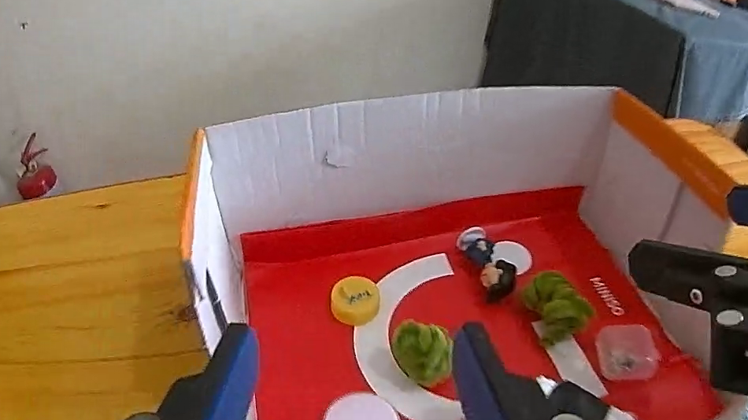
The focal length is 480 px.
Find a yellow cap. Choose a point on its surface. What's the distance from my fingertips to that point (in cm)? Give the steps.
Where the fingertips would meet: at (353, 338), depth ≈ 13.1 cm
Yellow cap: at (356, 300), depth ≈ 28.4 cm
Forward = object depth − fingertip depth = 28.4 − 13.1 = 15.3 cm
Right of the fingertips ≈ 0.1 cm
Down from the fingertips ≈ 1.7 cm
Straight-line distance = √(forward² + right² + down²) = √(15.3² + 0.1² + 1.7²) = 15.4 cm
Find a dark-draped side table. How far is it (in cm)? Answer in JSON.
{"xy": [669, 44], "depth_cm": 69.3}
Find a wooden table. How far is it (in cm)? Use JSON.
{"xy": [39, 280], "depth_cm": 32.2}
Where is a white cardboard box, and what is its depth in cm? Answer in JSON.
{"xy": [401, 154], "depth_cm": 30.1}
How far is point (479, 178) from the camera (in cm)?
32.2
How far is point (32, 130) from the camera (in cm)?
114.9
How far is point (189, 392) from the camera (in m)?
0.088
